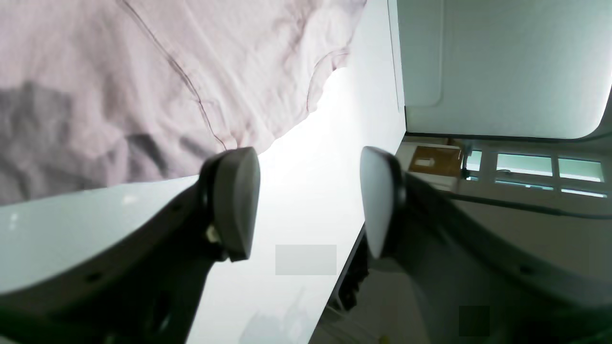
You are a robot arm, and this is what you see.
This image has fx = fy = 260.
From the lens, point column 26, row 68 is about 14.5 cm away.
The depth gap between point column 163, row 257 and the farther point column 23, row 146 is 8.6 cm.
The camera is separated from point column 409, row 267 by 8.0 cm.
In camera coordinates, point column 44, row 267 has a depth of 16.8 cm.
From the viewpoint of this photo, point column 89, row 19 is 16.4 cm away.
